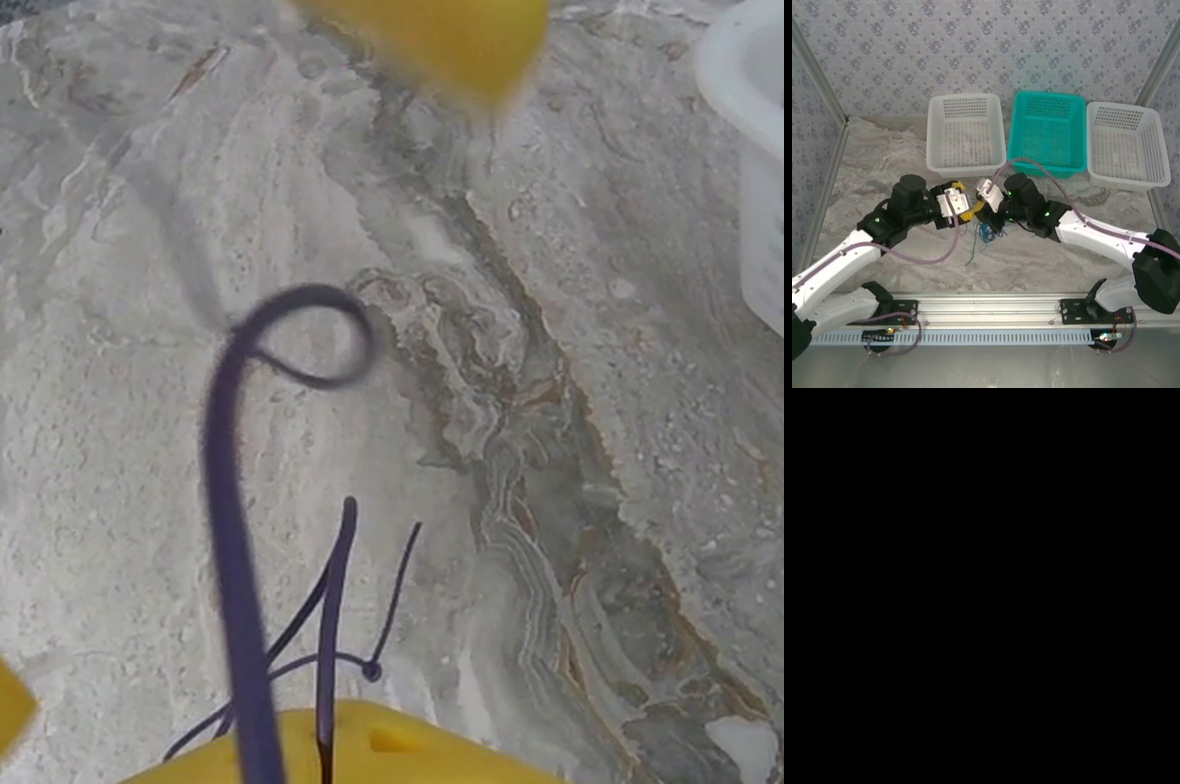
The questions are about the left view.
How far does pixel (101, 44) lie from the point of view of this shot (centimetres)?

47.1 centimetres.

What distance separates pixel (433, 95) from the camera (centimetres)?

42.8 centimetres.

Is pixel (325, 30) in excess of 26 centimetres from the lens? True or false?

True.

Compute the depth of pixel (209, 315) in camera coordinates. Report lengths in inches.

13.7 inches.

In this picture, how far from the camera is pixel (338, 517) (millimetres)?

289 millimetres.

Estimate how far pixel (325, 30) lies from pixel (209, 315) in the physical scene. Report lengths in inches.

8.3 inches.

